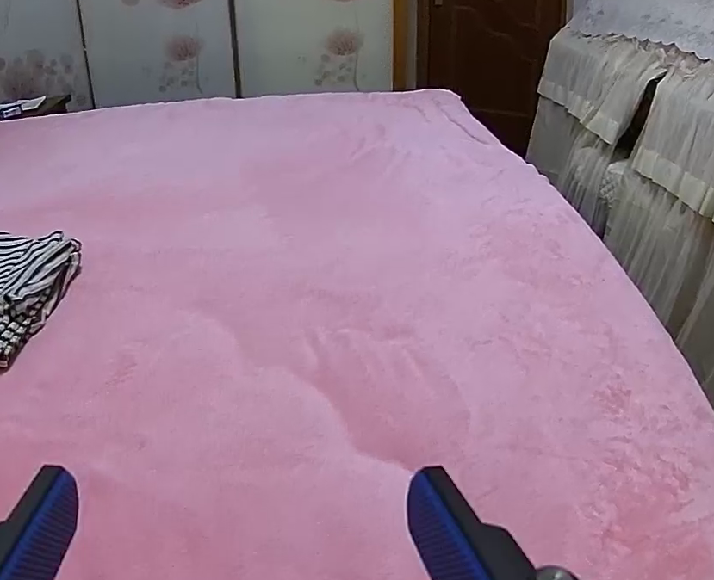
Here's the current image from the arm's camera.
Q1. Quick one: the point at (421, 277) or the point at (95, 429), which is farther out from the camera?
Options: the point at (421, 277) | the point at (95, 429)
A1. the point at (421, 277)

Q2. Please compare the point at (165, 77) and the point at (222, 446) and say which is nearer to the camera.
Options: the point at (165, 77) | the point at (222, 446)
A2. the point at (222, 446)

Q3. I want to know how far the point at (685, 341) is from the camera.
Options: 58.7 centimeters | 110.4 centimeters
A3. 110.4 centimeters

Q4. Estimate depth: the point at (219, 118).
Options: 139.8 centimeters | 215.1 centimeters
A4. 139.8 centimeters

Q5. Checking: how far is the point at (245, 558) from my camera right now?
Options: 36.7 centimeters | 78.4 centimeters
A5. 36.7 centimeters

Q6. Measure how far the point at (165, 77) and the point at (245, 558) are from each other.
Options: 226.8 centimeters | 75.0 centimeters | 130.4 centimeters
A6. 226.8 centimeters

